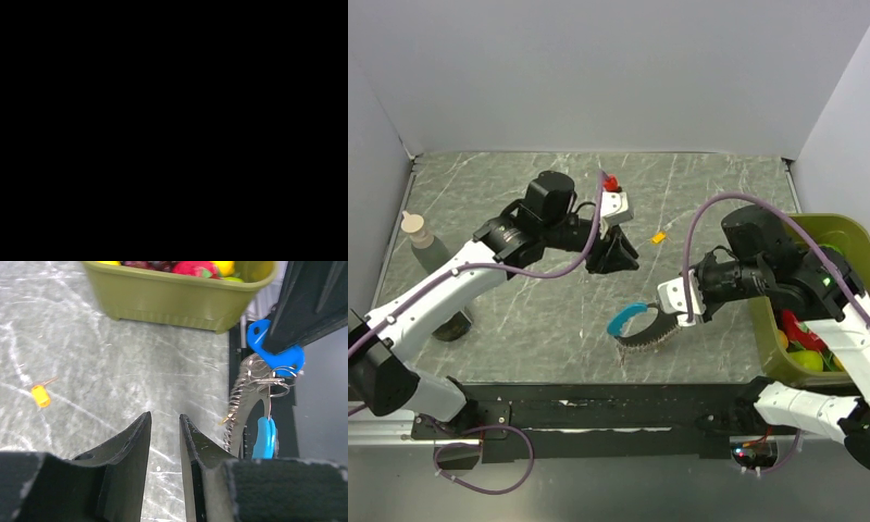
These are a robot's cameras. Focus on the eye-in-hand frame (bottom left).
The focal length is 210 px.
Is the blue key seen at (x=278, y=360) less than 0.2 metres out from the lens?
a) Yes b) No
a)

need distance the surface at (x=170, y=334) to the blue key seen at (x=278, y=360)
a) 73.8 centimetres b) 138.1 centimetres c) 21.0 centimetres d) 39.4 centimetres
d)

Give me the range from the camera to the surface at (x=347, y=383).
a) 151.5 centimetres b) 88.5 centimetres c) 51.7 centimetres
c)

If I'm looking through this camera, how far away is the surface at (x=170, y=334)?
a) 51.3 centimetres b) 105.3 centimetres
a)

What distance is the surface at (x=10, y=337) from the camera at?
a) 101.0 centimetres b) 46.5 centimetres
b)

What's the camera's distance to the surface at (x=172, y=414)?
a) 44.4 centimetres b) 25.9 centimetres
a)

